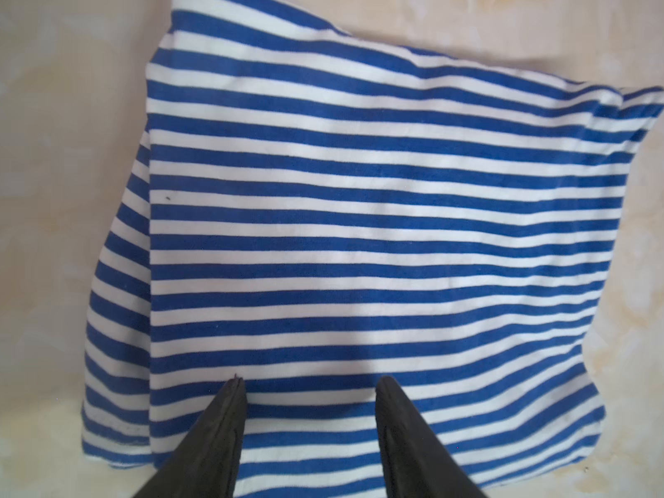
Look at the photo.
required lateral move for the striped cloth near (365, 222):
right
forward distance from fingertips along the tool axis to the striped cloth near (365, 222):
1.3 in
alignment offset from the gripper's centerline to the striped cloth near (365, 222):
0.9 in right; 1.9 in up
